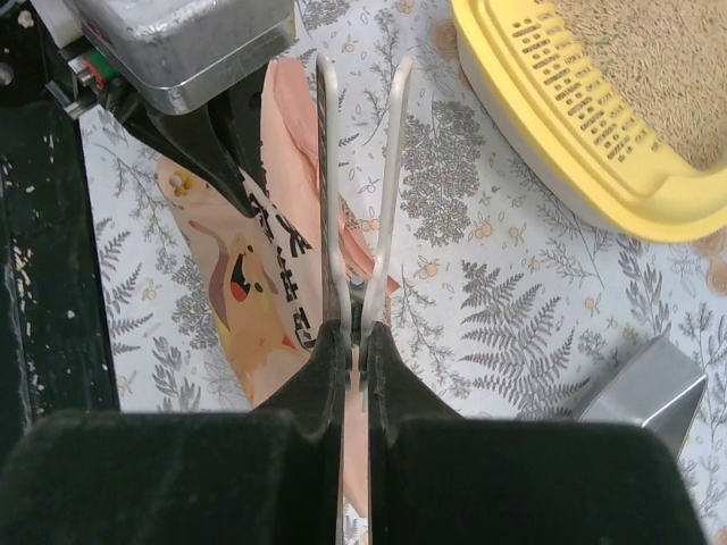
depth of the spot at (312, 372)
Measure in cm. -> 10.0
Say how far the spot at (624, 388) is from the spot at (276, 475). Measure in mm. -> 380
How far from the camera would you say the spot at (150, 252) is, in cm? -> 36.8
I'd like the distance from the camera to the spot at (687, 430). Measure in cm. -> 33.7
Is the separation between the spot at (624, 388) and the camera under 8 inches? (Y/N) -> N
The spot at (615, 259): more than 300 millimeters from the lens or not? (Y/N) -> Y
